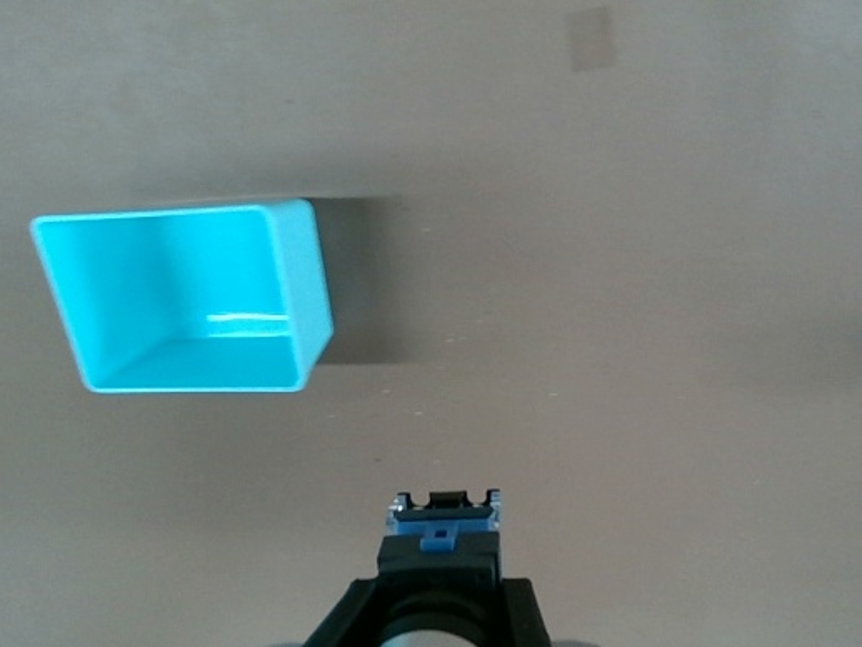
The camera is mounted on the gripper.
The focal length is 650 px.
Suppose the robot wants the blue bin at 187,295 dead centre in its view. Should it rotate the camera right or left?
left

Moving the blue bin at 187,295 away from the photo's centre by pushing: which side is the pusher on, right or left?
right

